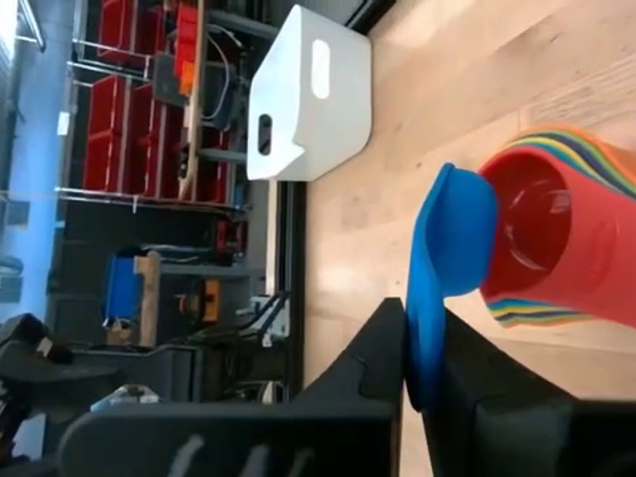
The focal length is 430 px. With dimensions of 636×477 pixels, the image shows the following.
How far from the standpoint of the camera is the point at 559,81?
0.742 ft

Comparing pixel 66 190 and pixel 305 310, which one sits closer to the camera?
pixel 305 310

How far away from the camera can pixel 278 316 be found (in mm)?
576

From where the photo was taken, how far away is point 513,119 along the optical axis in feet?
0.84

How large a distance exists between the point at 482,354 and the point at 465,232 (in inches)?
1.70

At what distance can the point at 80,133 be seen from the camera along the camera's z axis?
4216 millimetres

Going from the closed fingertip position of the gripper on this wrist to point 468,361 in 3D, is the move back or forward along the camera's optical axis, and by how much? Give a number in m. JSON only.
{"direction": "back", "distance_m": 0.040}

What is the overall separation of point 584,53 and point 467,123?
91 millimetres

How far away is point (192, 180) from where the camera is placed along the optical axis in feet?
10.60

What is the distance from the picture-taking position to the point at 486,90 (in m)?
0.28

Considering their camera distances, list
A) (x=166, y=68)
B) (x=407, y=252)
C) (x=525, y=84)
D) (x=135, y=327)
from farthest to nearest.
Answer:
(x=166, y=68)
(x=135, y=327)
(x=407, y=252)
(x=525, y=84)

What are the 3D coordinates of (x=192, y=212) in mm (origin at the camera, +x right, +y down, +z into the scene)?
(-1220, -254, 4381)

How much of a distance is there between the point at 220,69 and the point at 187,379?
3467 mm

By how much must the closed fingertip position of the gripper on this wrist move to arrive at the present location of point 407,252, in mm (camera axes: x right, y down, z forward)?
(54, -8, 246)

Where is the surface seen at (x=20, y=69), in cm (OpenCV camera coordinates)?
(-268.7, -153.7, 417.0)

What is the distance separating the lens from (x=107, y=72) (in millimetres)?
4329

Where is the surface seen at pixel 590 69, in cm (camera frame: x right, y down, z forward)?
(14.1, -8.8, 20.9)

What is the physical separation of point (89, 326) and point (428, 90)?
14.721ft

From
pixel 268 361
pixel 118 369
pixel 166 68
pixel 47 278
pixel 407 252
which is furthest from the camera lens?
pixel 47 278

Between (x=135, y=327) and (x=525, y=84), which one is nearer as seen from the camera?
(x=525, y=84)

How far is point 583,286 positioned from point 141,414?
14.3 centimetres

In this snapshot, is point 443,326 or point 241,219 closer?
point 443,326

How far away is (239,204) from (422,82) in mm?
4146

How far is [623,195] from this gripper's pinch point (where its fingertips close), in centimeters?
8.6

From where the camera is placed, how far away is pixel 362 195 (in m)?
0.44

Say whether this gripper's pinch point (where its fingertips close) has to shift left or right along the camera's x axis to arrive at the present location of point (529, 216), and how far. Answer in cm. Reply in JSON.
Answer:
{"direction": "right", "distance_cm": 7.1}

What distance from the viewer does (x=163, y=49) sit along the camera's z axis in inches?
173.94
